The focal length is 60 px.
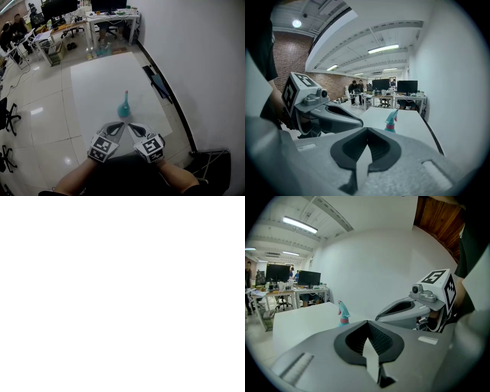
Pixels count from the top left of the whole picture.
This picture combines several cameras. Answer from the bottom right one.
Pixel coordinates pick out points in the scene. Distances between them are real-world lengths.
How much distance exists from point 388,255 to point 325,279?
1961mm

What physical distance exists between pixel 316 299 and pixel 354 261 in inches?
59.21

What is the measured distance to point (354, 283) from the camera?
1.262 m

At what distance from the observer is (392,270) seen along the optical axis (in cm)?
95.5

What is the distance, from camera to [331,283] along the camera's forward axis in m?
1.561

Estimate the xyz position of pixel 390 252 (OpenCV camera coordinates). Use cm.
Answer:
(44.5, -76.7, 92.9)

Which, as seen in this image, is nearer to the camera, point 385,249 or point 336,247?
point 385,249

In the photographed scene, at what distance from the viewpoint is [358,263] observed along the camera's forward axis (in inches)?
46.51

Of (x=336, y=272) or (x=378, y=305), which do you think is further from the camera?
(x=336, y=272)

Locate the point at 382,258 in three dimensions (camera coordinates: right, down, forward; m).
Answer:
(0.294, -0.662, 0.996)

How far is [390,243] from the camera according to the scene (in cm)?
90.2

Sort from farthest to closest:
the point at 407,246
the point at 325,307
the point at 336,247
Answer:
the point at 336,247, the point at 407,246, the point at 325,307

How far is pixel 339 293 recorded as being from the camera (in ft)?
4.812

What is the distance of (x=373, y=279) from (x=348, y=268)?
27.84 inches

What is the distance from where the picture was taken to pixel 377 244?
3.268 ft

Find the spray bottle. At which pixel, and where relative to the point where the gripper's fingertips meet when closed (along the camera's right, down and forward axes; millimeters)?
[343, 312], offset (-82, 9, 58)

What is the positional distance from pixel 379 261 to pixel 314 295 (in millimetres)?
1946

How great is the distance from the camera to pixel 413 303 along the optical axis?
95 millimetres
